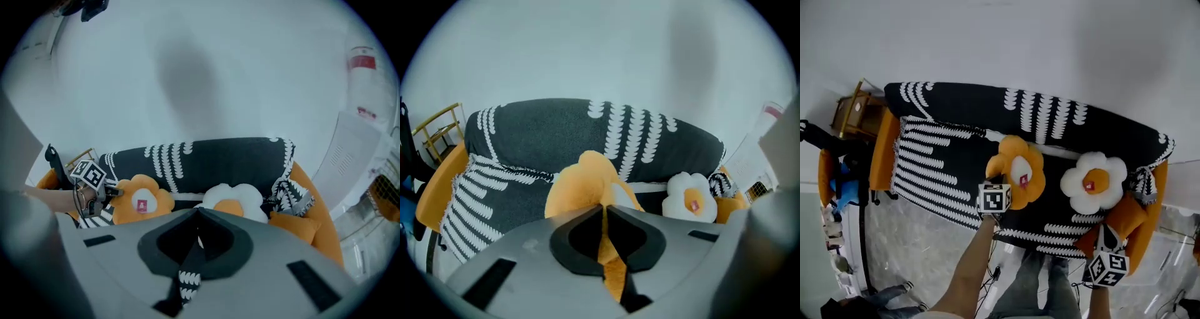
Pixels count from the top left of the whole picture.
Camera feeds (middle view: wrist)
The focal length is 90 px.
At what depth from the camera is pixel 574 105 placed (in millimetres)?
250

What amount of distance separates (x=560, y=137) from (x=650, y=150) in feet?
0.98

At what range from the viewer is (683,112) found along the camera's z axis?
0.897 feet

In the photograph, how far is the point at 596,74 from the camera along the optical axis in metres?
0.22

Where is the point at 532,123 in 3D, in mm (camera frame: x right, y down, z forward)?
(-232, -122, 260)

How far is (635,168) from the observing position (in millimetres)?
336

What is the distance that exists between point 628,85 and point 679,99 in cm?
19.3

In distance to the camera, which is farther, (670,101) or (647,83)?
(670,101)

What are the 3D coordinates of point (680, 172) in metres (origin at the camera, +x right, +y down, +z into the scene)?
(0.346, 0.058, 0.348)

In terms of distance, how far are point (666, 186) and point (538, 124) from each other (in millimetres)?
566

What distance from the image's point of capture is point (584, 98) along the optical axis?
0.889ft

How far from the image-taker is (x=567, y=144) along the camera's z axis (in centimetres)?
29.5

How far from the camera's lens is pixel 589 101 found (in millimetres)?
256

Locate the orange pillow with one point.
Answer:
[582,184]

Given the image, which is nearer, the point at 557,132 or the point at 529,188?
the point at 557,132

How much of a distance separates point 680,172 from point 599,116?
413 millimetres

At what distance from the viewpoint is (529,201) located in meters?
0.28
